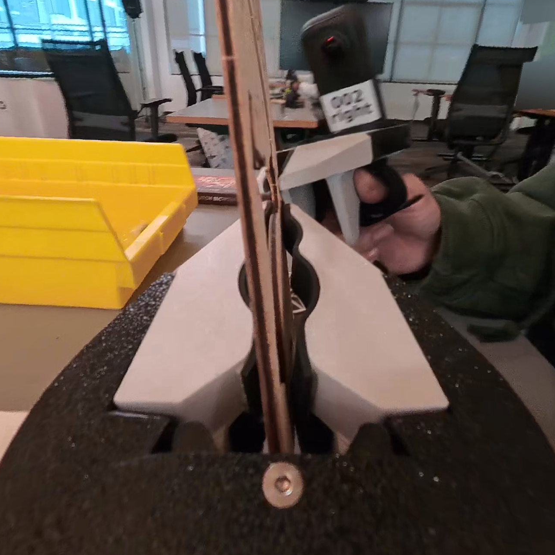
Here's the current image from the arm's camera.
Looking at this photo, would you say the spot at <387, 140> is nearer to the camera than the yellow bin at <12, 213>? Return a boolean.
True
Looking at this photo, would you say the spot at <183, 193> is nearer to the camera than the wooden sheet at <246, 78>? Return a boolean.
False
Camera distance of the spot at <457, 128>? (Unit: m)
2.69 m
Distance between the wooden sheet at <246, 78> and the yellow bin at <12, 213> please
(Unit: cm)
25 cm
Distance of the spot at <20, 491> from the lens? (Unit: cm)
6 cm
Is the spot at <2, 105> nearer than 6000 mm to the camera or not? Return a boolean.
True
